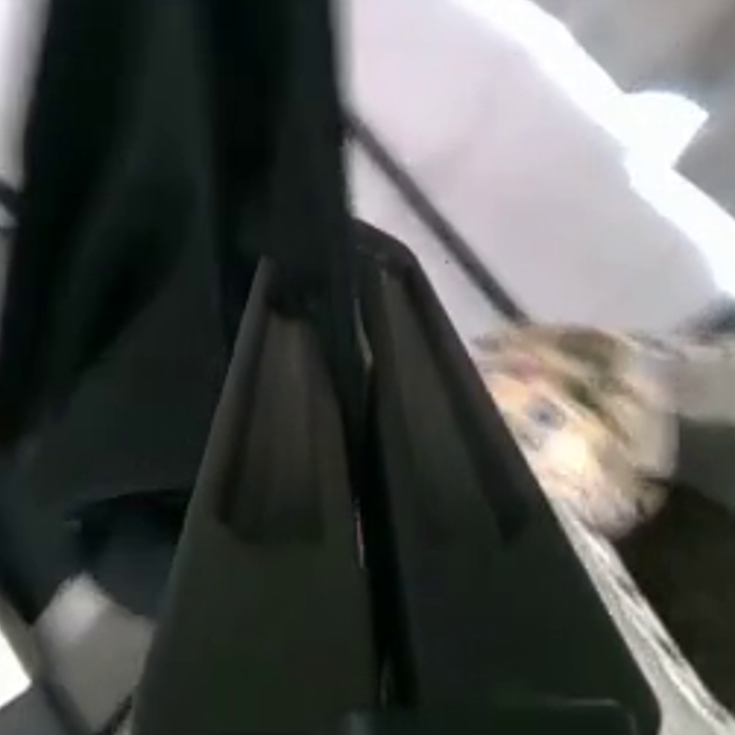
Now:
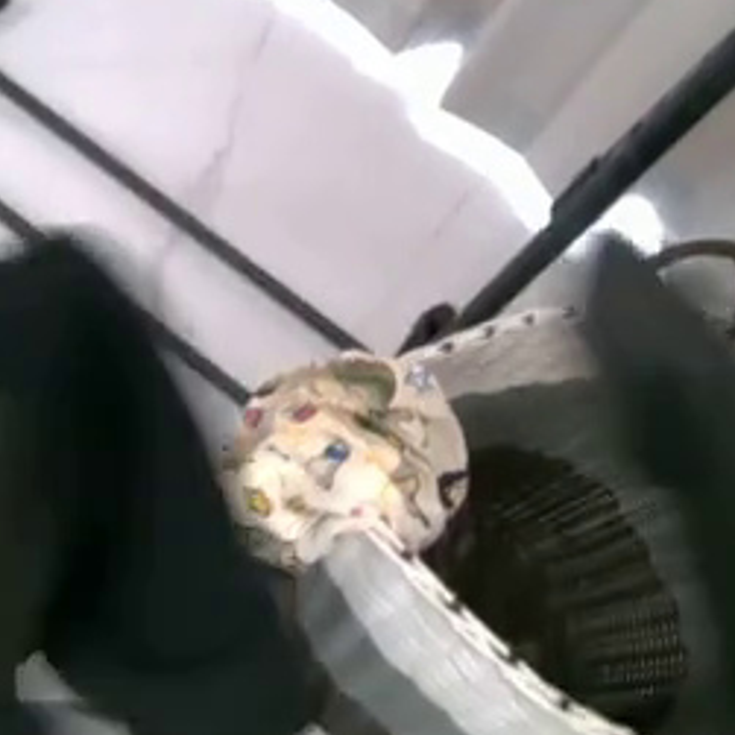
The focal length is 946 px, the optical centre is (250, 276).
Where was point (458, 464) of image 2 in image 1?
[662, 469]
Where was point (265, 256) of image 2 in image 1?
[482, 248]
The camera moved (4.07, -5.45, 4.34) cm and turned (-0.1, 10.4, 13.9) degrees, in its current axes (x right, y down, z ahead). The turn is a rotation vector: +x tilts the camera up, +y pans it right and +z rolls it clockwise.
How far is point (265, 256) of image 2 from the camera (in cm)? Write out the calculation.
In image 1: (482, 248)
Lens distortion: small
Corrected for the turn = (482, 248) rotated by (0.1, -10.4, -13.9) degrees = (294, 214)
Parallax in y = 214 - 256 = -42 px
Pixels from centre = 214 - 276 = -62 px
Depth = (focal length * move down - pixels from centre * move ahead) / parallax = (946 * (-5.45) - (-62) * 4.34) / (-42) = (-5155.7 - (-269.08)) / (-42) = -4886.62 / (-42) = 116.3 cm
